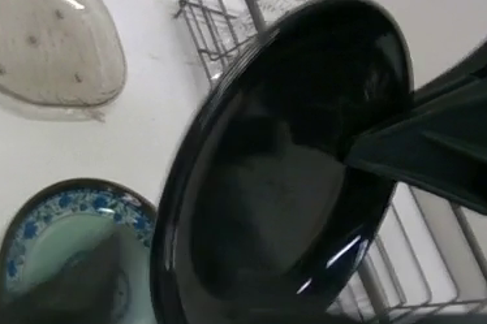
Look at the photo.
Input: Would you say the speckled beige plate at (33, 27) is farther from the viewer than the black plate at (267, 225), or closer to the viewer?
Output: farther
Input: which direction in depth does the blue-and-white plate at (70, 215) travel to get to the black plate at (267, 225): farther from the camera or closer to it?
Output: closer
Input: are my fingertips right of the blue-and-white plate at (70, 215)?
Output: Yes.
